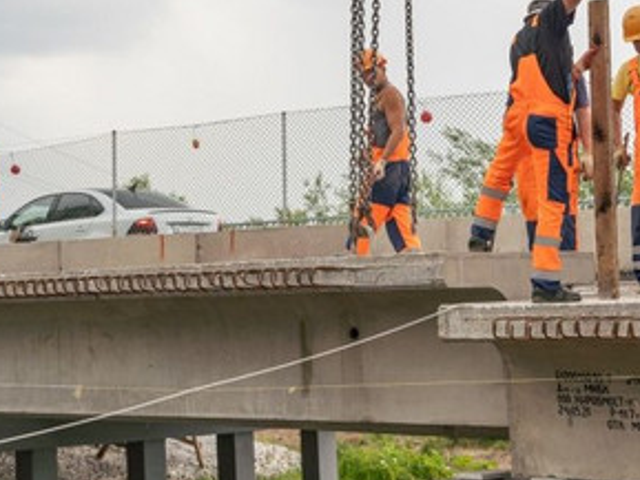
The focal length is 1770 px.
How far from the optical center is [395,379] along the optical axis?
1027cm

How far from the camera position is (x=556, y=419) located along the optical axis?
8727 mm

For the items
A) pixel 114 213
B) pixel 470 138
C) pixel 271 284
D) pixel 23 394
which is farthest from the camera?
pixel 114 213

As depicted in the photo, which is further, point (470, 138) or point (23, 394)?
point (470, 138)

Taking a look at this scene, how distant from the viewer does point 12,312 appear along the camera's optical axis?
1339cm

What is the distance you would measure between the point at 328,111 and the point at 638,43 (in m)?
9.89

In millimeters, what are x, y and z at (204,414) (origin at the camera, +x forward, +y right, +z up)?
(11626, -745, -1135)

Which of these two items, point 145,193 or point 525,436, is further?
point 145,193

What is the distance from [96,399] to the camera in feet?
41.6

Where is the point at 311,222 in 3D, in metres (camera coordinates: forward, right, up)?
(21.66, -0.11, 0.22)

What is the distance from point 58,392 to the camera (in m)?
13.1

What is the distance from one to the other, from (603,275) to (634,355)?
109cm

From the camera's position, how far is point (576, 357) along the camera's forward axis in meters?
8.52

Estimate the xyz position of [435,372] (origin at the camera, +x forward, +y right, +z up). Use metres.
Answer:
(10.00, 0.65, -0.75)

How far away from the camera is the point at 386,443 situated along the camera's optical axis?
1221 inches

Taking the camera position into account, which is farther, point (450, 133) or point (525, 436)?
point (450, 133)

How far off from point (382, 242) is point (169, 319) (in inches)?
279

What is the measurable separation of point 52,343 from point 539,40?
4.90 meters

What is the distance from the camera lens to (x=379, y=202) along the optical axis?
13.3 m

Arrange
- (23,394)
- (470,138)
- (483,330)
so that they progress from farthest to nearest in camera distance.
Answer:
(470,138), (23,394), (483,330)

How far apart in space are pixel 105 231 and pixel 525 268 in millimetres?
14674

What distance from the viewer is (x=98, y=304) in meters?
12.4

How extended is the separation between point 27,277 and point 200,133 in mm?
11617
